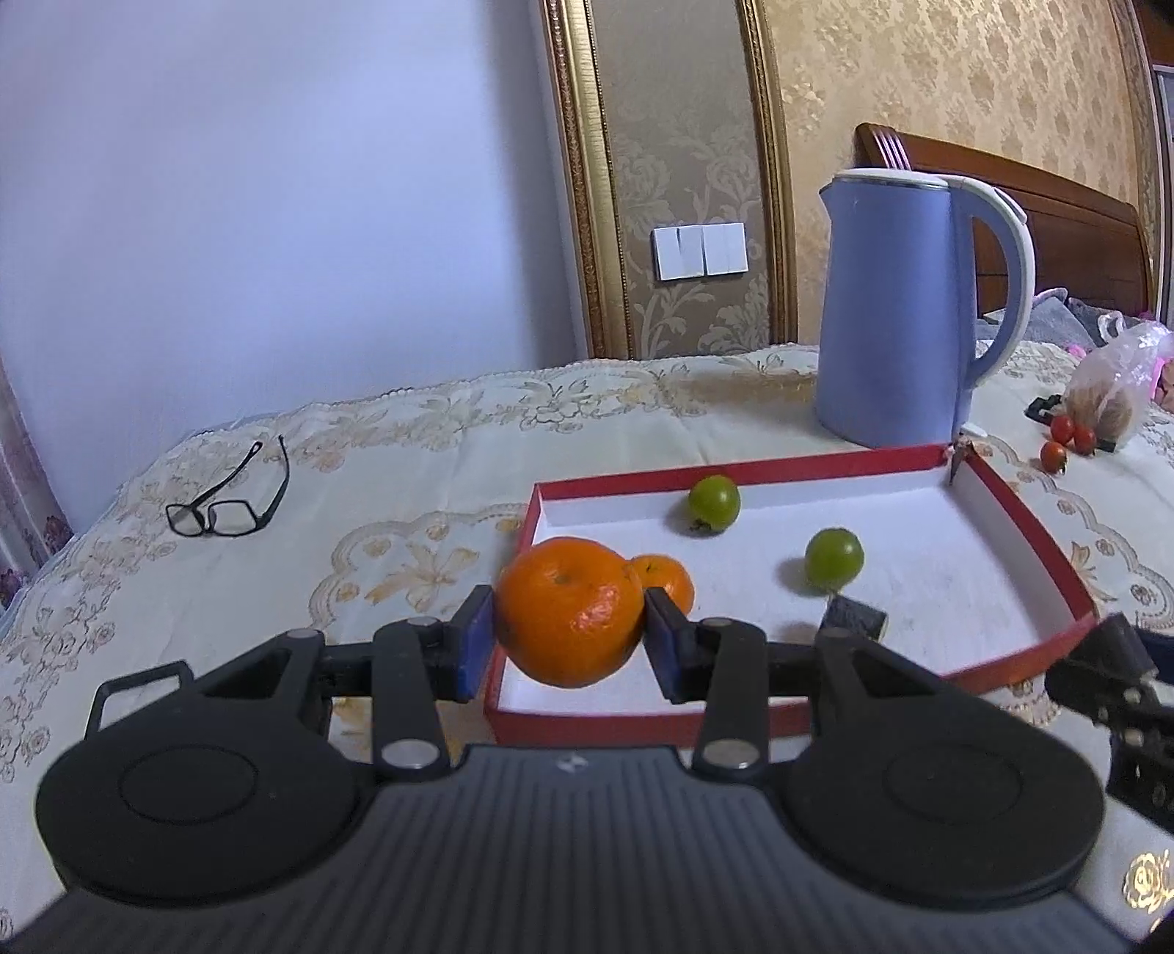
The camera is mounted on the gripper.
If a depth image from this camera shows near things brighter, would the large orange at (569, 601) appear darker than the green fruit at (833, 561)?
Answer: no
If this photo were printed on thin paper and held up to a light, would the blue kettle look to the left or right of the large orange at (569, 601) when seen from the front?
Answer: right
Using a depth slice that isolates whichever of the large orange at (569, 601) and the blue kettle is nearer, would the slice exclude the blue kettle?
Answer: yes
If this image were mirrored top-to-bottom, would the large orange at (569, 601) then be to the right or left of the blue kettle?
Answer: left
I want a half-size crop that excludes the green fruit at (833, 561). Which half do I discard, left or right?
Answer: right
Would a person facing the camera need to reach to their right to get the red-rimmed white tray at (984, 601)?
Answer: no
